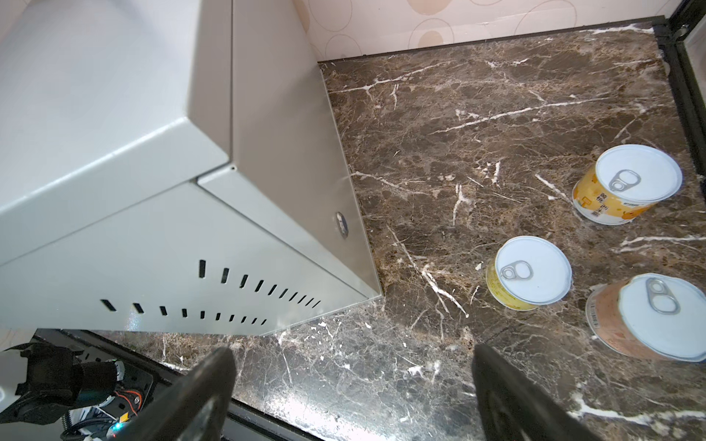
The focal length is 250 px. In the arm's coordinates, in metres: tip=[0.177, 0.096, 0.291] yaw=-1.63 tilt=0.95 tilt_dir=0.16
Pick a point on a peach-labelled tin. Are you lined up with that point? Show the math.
Peach-labelled tin: at (645, 314)
Where the gripper would land, going straight down: (411, 349)
Error right in the image ≈ 0.235 m
Error up in the image ≈ 0.028 m
Image right, in the arm's axes = (cos(yaw), sin(yaw)) = (cos(-1.63), sin(-1.63)) = (-0.059, -0.998)
Image up, in the arm's axes = (-sin(yaw), cos(yaw)) = (0.998, -0.059)
Move = error right × image right + error up × image up = 0.235 × (-0.059, -0.998) + 0.028 × (0.998, -0.059) = (0.014, -0.236) m
Target = tip + move = (0.177, 0.096) + (0.014, -0.236) = (0.191, -0.140) m
Distance to move = √(0.014² + (-0.236)²) = 0.236 m
Lined up (within 0.02 m)? 0.236 ≥ 0.02, so no
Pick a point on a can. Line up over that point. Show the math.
Can: at (633, 176)
Where the gripper would land, going straight down: (411, 349)
Error right in the image ≈ 0.282 m
Error up in the image ≈ 0.171 m
Image right, in the arm's axes = (cos(yaw), sin(yaw)) = (cos(-1.63), sin(-1.63)) = (-0.059, -0.998)
Image up, in the arm's axes = (-sin(yaw), cos(yaw)) = (0.998, -0.059)
Move = error right × image right + error up × image up = 0.282 × (-0.059, -0.998) + 0.171 × (0.998, -0.059) = (0.154, -0.292) m
Target = tip + move = (0.177, 0.096) + (0.154, -0.292) = (0.331, -0.196) m
Distance to move = √(0.154² + (-0.292)²) = 0.330 m
Lined up before moving (within 0.02 m)? 0.330 ≥ 0.02, so no
